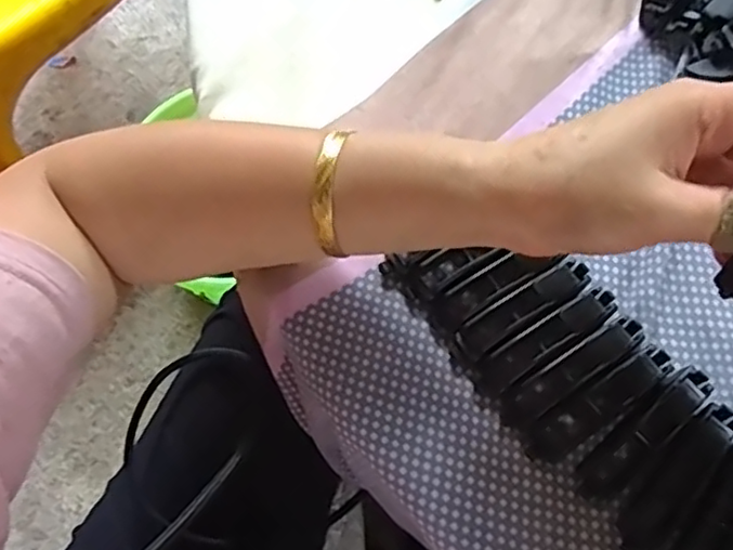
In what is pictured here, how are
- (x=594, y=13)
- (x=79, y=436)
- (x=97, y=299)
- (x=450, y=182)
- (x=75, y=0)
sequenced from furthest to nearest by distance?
(x=79, y=436), (x=75, y=0), (x=594, y=13), (x=97, y=299), (x=450, y=182)

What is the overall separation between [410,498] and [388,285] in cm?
10.2

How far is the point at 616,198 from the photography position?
0.731 feet

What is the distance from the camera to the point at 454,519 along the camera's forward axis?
0.990ft

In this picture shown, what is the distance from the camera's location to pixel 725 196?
0.23 meters

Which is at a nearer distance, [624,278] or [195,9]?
[624,278]

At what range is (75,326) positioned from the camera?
293 millimetres

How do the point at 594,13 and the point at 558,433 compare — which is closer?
the point at 558,433

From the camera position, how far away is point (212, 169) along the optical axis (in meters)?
0.28

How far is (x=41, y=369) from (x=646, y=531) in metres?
0.26

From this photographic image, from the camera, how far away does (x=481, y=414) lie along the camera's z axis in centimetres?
31.8

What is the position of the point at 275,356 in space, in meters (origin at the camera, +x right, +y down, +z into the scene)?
(-0.051, 0.046, 0.389)

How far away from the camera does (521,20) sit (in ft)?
1.28

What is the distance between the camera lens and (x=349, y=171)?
270mm

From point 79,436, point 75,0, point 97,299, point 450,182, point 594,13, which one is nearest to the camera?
point 450,182

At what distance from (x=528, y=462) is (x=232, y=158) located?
7.34 inches

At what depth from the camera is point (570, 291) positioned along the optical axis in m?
0.32

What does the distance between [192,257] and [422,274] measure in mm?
111

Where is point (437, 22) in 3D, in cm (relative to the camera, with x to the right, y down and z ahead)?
(4.1, -14.6, 39.5)

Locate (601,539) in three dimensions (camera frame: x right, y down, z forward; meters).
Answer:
(0.102, 0.115, 0.295)

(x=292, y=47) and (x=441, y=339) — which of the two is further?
(x=292, y=47)

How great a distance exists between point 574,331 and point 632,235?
0.296 feet

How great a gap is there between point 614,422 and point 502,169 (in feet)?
0.47
